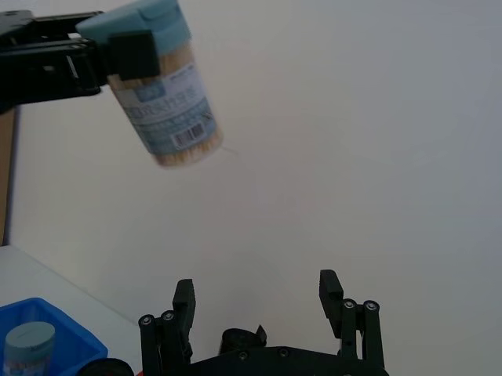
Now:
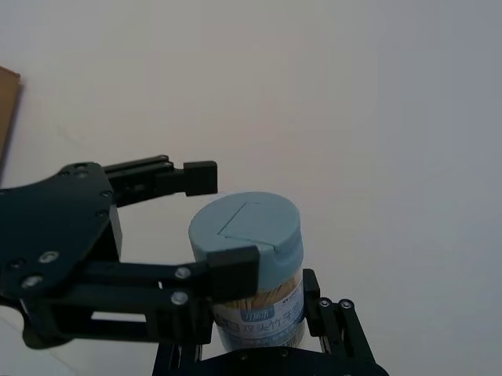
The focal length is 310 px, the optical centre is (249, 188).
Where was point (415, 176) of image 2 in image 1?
[402, 101]
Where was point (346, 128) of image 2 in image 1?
[334, 57]
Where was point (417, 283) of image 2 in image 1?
[401, 207]
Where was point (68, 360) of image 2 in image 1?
[94, 292]
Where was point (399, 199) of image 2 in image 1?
[386, 125]
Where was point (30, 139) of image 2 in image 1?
hidden
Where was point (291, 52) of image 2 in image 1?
out of view
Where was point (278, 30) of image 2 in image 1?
out of view
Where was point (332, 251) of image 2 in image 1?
[321, 180]
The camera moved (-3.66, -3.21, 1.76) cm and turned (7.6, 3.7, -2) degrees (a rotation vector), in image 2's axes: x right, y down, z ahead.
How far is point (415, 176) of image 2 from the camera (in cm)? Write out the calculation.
In image 1: (402, 101)
Lens distortion: small
Without the rotation = (402, 101) rotated by (-7.6, -3.7, 2) degrees = (376, 151)
Disparity in x = 376 − 415 = -39 px
Pixels from centre = 376 − 249 = 127 px
Depth = (focal length × move right − pixels from centre × move ahead) ÷ disparity = (310 × (-3.66) − 127 × 1.76) ÷ (-39) = (-1134.6 − 223.52) ÷ (-39) = -1358.12 ÷ (-39) = 34.8 cm
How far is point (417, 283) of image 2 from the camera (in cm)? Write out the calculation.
In image 1: (401, 207)
Lens distortion: small
Without the rotation = (401, 207) rotated by (-7.6, -3.7, 2) degrees = (378, 253)
Disparity in x = 378 − 417 = -39 px
Pixels from centre = 378 − 249 = 129 px
Depth = (focal length × move right − pixels from centre × move ahead) ÷ disparity = (310 × (-3.66) − 129 × 1.76) ÷ (-39) = (-1134.6 − 227.04) ÷ (-39) = -1361.64 ÷ (-39) = 34.9 cm
